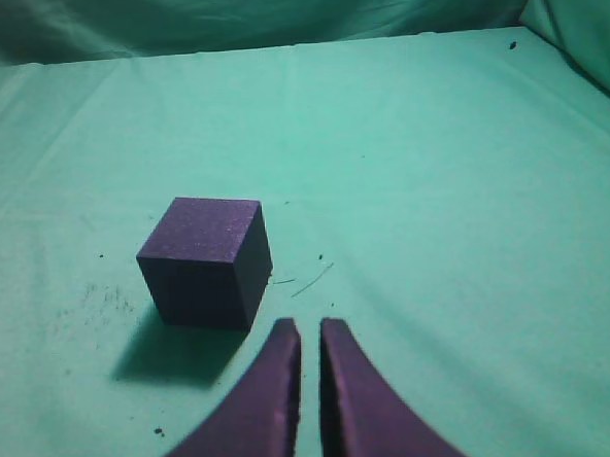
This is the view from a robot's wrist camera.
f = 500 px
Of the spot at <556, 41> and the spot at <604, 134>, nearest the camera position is the spot at <604, 134>.
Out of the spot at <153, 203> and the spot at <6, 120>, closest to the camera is the spot at <153, 203>.
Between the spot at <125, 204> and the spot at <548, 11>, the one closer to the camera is the spot at <125, 204>.
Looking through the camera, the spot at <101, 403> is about 11 inches away.
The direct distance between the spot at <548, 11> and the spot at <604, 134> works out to 9 inches.
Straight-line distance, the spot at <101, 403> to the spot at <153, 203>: 7 inches.
